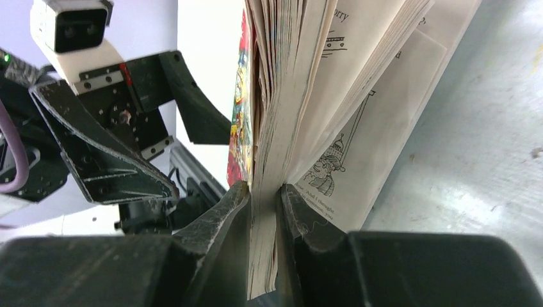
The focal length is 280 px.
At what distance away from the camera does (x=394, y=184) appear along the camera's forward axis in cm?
19.5

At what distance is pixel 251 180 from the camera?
5.32 inches

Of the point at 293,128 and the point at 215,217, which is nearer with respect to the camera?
the point at 215,217

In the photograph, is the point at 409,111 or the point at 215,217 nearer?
the point at 215,217

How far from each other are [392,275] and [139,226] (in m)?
0.499

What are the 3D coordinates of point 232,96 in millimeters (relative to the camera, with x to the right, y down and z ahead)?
(-57, -86, 422)

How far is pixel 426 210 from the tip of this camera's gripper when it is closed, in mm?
109

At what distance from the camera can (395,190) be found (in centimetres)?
19.5

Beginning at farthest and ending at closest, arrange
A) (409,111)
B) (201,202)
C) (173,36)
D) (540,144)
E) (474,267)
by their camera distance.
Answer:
(173,36) > (201,202) > (409,111) > (540,144) > (474,267)

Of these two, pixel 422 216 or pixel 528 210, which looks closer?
pixel 528 210

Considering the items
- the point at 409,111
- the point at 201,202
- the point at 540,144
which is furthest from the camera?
the point at 201,202

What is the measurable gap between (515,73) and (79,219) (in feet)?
1.796

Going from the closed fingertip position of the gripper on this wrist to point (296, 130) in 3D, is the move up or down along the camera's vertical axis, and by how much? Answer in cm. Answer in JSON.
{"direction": "up", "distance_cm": 2.9}

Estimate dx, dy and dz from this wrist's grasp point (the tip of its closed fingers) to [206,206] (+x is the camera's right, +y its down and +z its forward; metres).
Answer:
(-0.118, 0.084, 0.385)

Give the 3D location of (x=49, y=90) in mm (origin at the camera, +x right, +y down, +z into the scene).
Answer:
(-155, -44, 193)

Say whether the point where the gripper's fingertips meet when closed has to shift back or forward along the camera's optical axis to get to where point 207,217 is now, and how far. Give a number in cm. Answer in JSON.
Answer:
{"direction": "back", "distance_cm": 5.4}

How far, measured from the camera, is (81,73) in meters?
0.234

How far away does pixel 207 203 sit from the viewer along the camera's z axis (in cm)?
53.2

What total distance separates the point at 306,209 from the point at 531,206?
117 millimetres

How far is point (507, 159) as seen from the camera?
139 millimetres

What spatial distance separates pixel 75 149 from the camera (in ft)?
0.698

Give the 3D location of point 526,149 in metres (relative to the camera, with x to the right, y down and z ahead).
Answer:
(0.124, -0.002, 0.133)

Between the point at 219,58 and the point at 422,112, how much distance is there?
35.8 cm

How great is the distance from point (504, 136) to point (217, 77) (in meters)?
0.409

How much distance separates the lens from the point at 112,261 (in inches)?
1.23

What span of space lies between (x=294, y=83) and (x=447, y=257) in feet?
0.330

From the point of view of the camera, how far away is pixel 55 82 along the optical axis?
198mm
